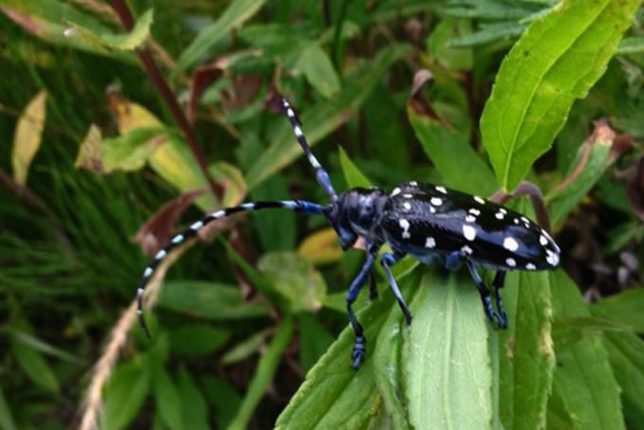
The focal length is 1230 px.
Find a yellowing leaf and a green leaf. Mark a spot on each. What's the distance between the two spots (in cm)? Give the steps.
Yellowing leaf: at (28, 136), depth ≈ 33.1 cm
Green leaf: at (325, 115), depth ≈ 29.7 cm
Offset in the image plane ≈ 8.0 cm
Depth offset = 33.1 − 29.7 = 3.4 cm
Distance = √(offset in the image plane² + depth offset²) = √(8.0² + 3.4²) = 8.7 cm
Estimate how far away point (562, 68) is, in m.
0.205
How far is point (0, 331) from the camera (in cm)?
35.5
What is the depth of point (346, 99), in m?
0.300
